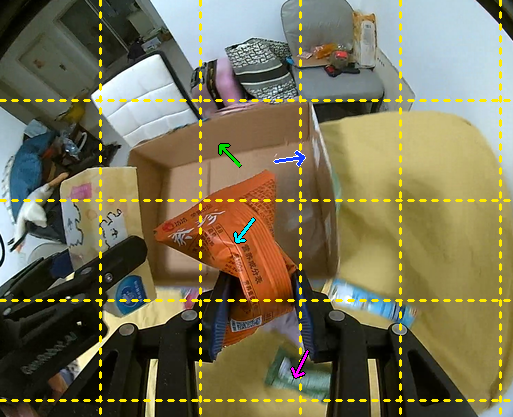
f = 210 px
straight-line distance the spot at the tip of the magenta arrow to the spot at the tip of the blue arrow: 38.1 centimetres
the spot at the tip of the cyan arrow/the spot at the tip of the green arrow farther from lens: The spot at the tip of the green arrow
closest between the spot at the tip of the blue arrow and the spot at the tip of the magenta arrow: The spot at the tip of the magenta arrow
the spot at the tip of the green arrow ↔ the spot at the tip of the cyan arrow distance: 32.3 centimetres
